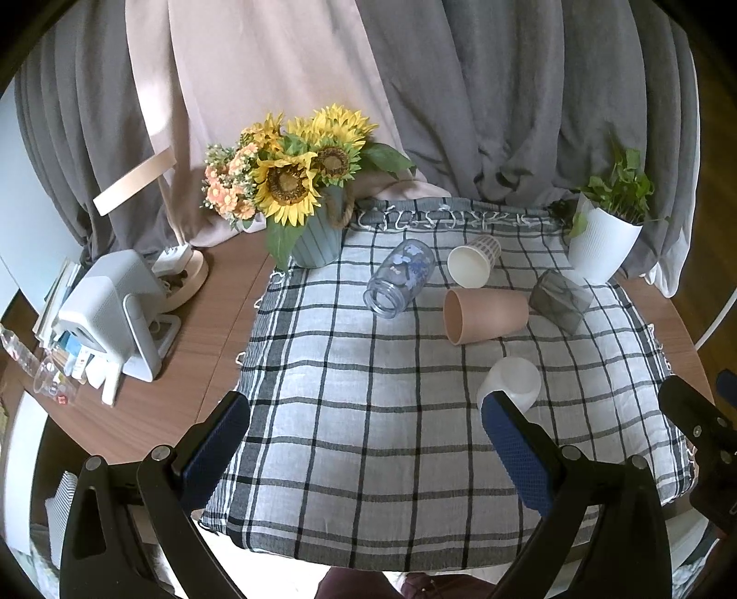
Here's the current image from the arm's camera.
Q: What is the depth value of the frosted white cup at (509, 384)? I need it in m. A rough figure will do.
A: 0.26 meters
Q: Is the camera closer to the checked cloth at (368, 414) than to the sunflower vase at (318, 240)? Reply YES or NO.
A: YES
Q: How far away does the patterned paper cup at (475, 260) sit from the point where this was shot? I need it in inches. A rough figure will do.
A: 16 inches
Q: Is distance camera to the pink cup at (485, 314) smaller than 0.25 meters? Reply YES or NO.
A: NO
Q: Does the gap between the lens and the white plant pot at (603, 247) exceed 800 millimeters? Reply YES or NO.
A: NO
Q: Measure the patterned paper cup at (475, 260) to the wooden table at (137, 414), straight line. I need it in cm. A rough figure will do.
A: 60 centimeters
